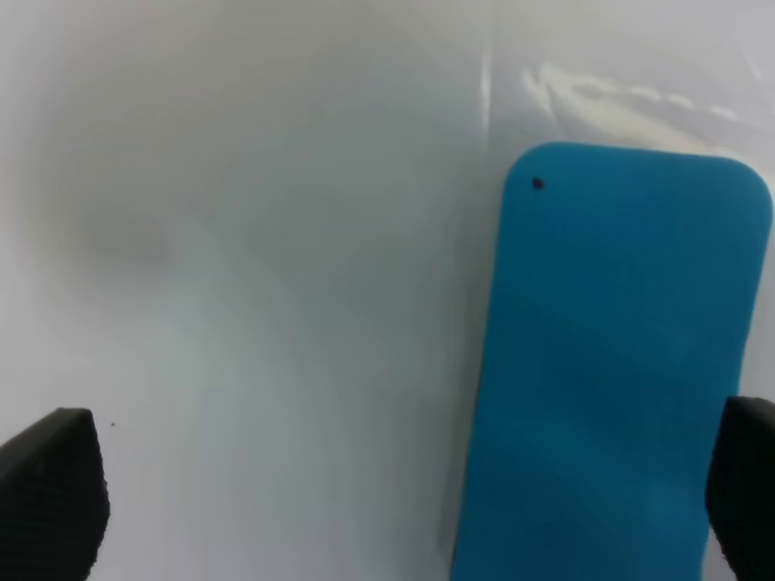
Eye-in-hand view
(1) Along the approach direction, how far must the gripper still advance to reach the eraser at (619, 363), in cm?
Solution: 2.2 centimeters.
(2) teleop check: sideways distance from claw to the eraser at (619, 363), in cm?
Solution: Right by 4.1 centimeters.
